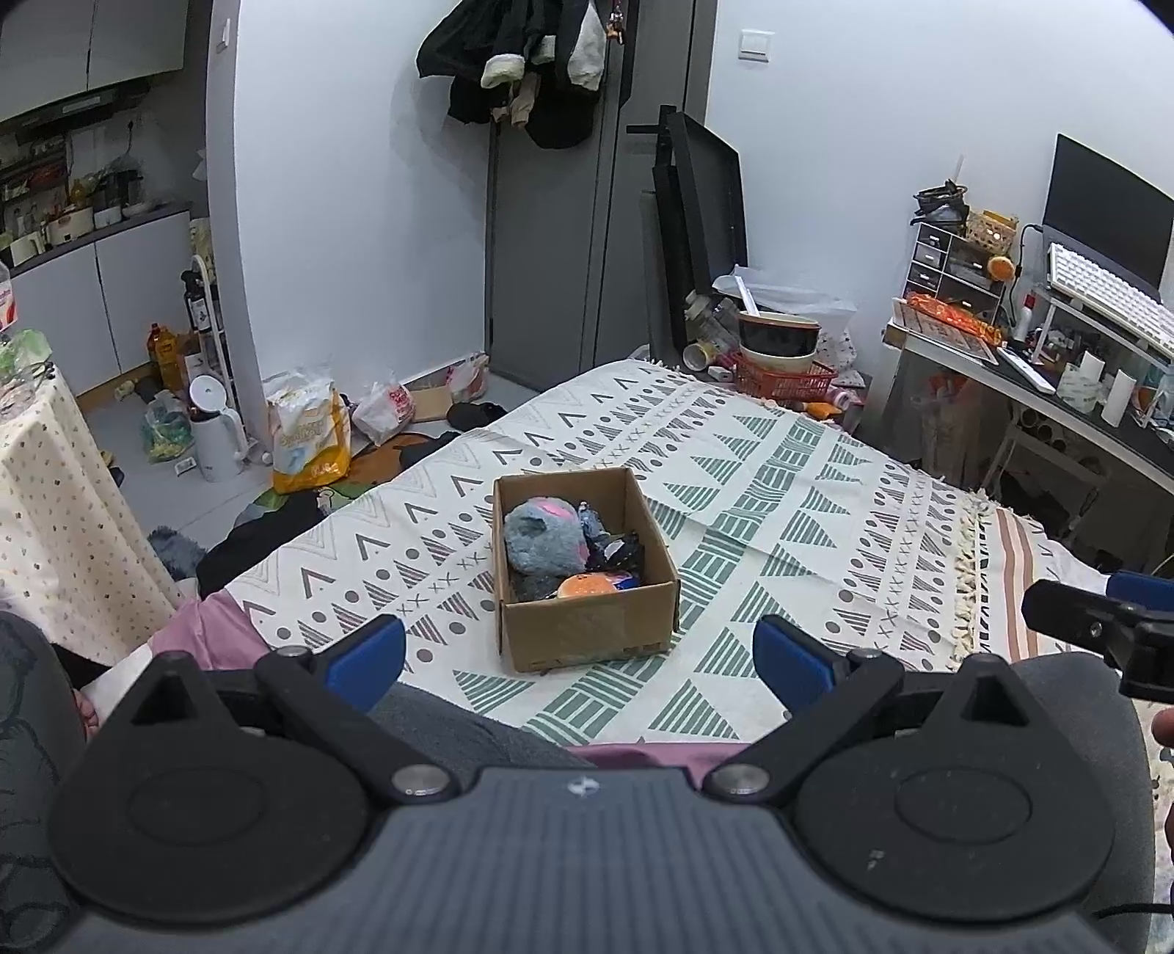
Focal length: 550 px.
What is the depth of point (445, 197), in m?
1.55
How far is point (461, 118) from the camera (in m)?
1.35
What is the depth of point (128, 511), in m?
0.59
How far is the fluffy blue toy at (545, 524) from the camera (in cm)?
57.8
